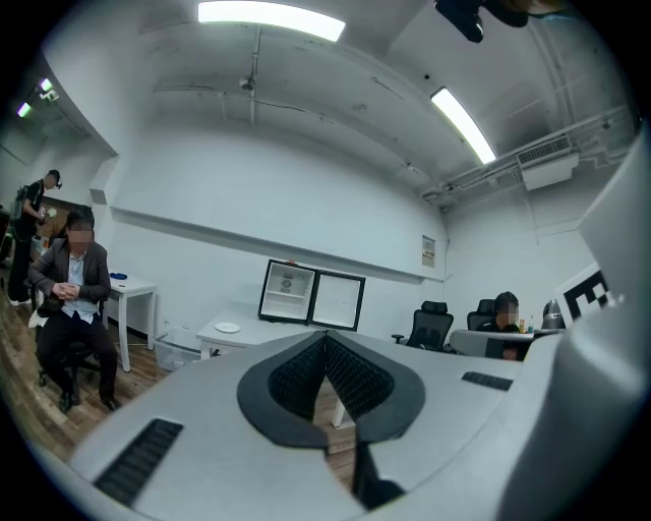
[request] Along the viewing direction, how far away is pixel (224, 140)?
[reply] Approx. 145 cm
[request] Of the two, pixel (230, 292) and pixel (406, 317), which is closest to the camera?
[reply] Pixel (230, 292)
[request] Estimate the distance between the camera and pixel (389, 335).
[reply] Approx. 211 cm
[request] Please tell me whether pixel (377, 181) or pixel (449, 214) is farther from the camera.
[reply] Pixel (449, 214)
[request] Calculate the distance from pixel (448, 265) to pixel (389, 335).
[reply] Approx. 189 cm
